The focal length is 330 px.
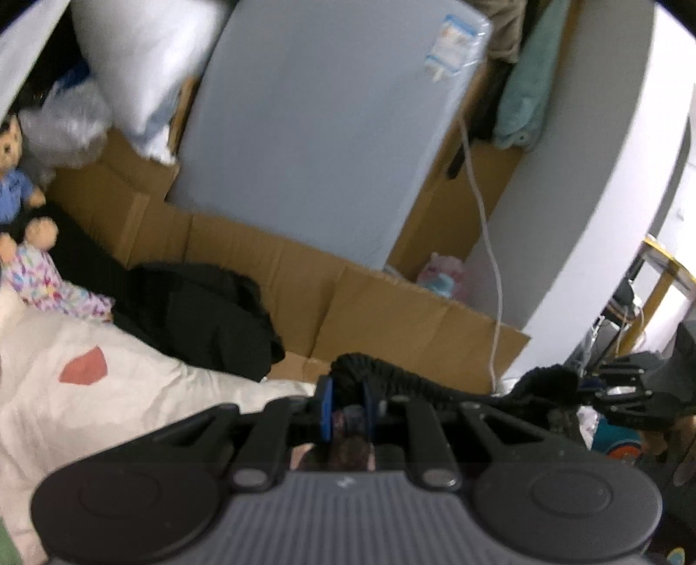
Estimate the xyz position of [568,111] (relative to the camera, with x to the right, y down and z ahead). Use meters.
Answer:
(0.560, -0.473, 0.572)

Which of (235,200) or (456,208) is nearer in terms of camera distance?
(235,200)

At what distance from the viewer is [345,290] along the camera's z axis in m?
0.61

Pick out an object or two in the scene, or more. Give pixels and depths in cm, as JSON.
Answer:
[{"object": "bed", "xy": [131, 391], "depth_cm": 37.2}]

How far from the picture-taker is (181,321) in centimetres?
47.1

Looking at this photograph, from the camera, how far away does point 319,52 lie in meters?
0.43

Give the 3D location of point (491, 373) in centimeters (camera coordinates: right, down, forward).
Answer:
(34.5, 16.6, 70.3)

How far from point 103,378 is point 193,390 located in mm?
140

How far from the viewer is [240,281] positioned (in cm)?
54.9

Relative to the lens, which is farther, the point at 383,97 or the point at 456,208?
the point at 456,208

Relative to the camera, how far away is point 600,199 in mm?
484

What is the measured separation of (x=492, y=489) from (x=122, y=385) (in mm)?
459

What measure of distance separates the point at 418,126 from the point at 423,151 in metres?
0.05

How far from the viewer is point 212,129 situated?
19.12 inches

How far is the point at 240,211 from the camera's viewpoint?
0.56 m

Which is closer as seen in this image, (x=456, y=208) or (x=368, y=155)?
(x=368, y=155)

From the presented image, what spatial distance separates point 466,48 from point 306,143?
1.124 feet

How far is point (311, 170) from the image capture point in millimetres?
537
